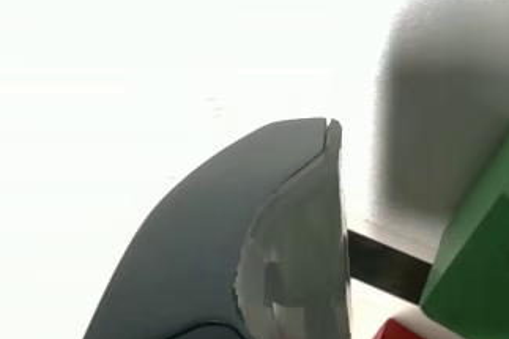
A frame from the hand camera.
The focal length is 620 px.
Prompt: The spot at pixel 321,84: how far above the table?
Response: 0.0 inches.

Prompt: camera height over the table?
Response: 6.0 inches.

